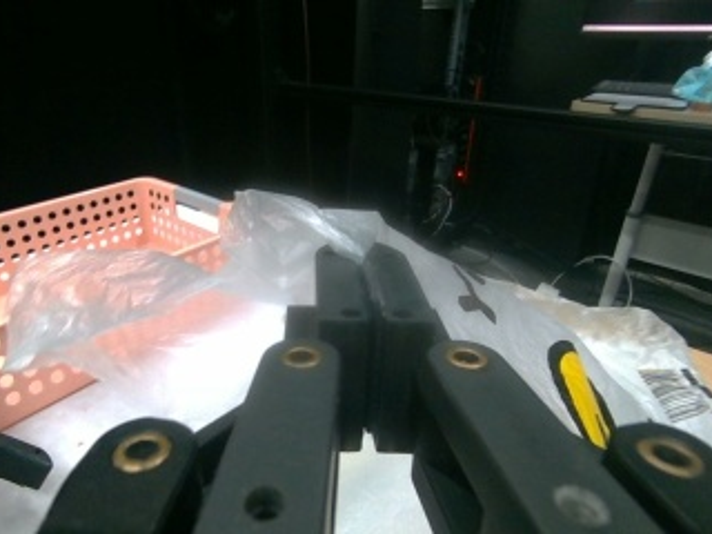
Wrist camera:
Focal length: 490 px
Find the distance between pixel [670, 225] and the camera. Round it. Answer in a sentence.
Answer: From the viewpoint of this photo, pixel [670, 225] is 147 cm away.
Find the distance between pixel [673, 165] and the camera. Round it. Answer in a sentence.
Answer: From the viewpoint of this photo, pixel [673, 165] is 142 cm away.
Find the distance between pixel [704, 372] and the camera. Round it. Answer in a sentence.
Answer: From the viewpoint of this photo, pixel [704, 372] is 41 cm away.
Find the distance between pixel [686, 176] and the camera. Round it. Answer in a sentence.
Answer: From the viewpoint of this photo, pixel [686, 176] is 142 cm away.
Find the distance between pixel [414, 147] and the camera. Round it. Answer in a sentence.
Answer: From the viewpoint of this photo, pixel [414, 147] is 186 cm away.
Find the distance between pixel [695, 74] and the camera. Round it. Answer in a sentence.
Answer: From the viewpoint of this photo, pixel [695, 74] is 112 cm away.
